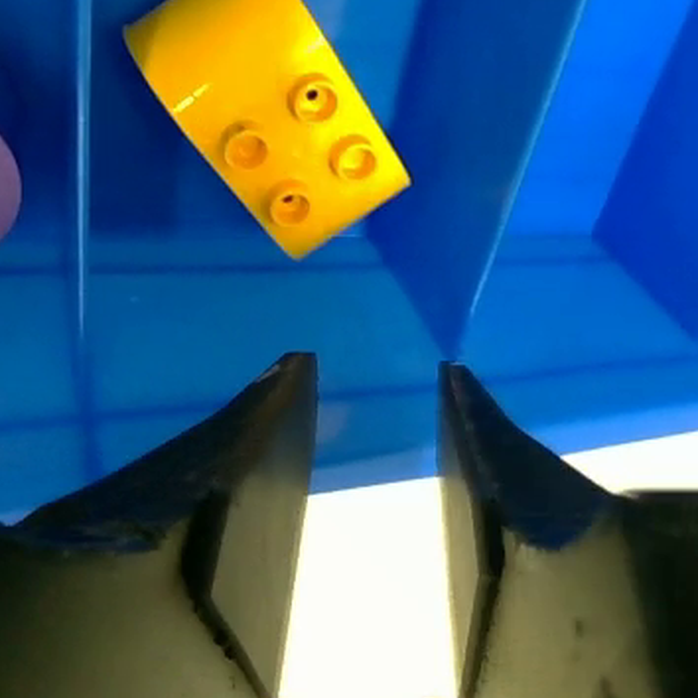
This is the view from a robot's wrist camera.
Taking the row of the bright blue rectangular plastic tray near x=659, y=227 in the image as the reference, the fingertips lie below it.
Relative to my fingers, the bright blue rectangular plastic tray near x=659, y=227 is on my right.
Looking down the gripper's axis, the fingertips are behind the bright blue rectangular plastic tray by 0.080 m.
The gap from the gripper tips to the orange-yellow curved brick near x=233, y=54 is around 0.064 m.
